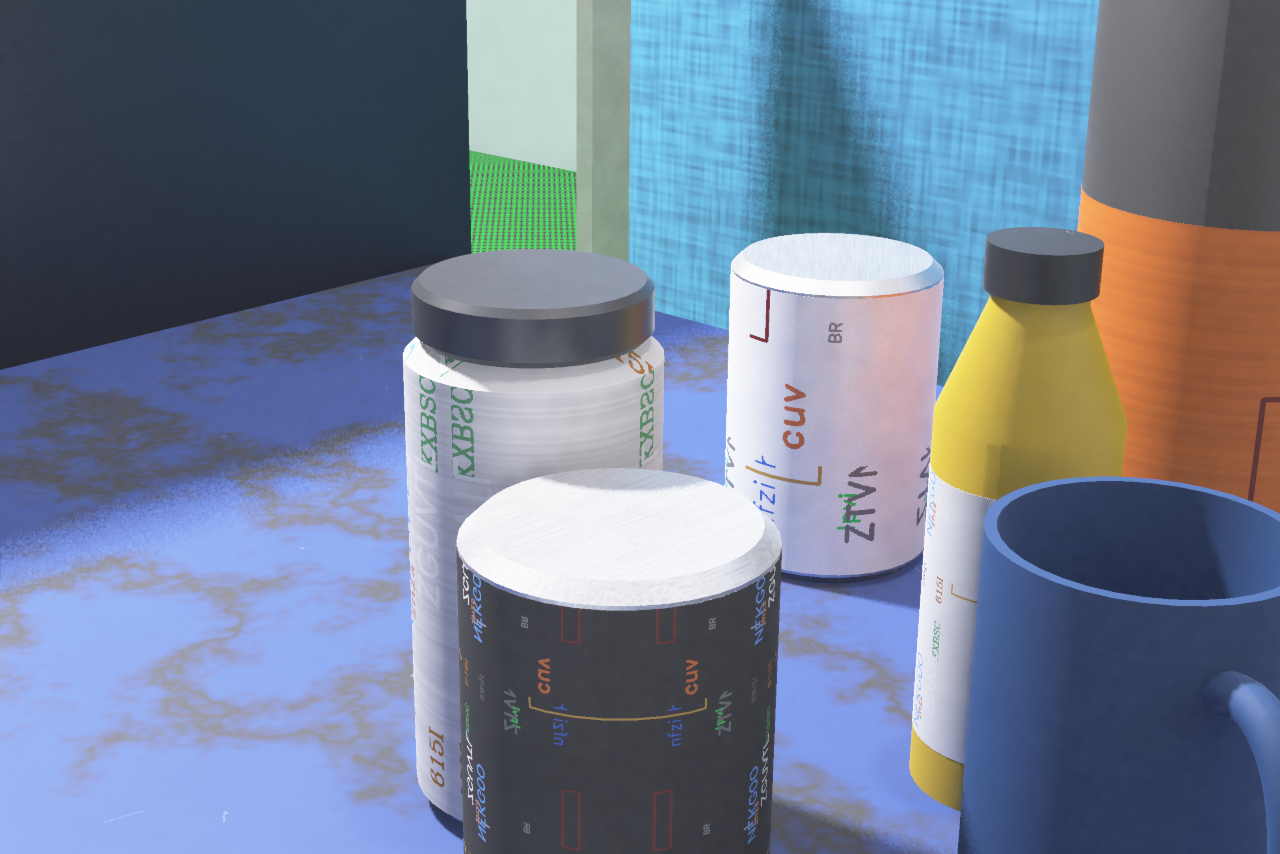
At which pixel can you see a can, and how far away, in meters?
(834,398), 0.629 meters

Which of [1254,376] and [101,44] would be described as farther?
[101,44]

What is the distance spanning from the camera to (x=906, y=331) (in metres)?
0.628

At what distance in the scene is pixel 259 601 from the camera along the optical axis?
638 millimetres

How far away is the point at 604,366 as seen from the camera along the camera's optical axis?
459mm

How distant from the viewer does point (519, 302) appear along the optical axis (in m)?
0.453

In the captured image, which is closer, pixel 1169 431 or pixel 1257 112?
pixel 1257 112

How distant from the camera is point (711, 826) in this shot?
0.417 meters

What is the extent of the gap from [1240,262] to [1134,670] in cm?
15.7

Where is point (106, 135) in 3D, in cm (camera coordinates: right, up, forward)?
(-25.3, 13.8, 88.3)

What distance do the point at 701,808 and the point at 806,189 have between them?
729 mm

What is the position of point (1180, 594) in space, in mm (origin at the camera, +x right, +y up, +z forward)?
(134, -41, 461)

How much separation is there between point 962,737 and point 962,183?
571 mm

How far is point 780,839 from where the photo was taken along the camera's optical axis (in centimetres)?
50.1

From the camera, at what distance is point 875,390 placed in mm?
630

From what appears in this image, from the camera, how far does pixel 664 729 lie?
402mm

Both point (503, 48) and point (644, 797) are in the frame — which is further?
point (503, 48)

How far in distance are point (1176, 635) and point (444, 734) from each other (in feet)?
0.644
